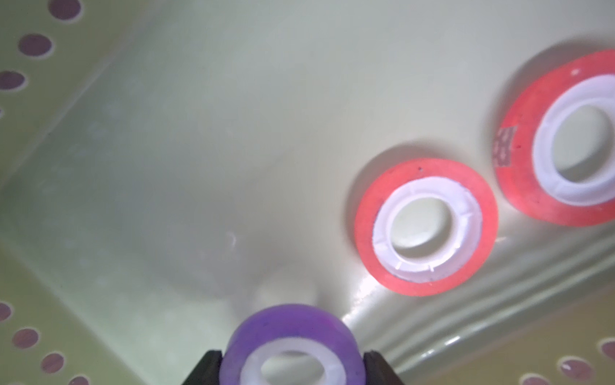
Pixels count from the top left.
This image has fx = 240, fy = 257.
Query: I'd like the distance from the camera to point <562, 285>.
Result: 10.9 centimeters
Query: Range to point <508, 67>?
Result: 9.6 centimeters
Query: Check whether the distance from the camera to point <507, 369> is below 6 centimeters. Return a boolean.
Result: false
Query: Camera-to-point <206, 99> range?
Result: 9.6 centimeters
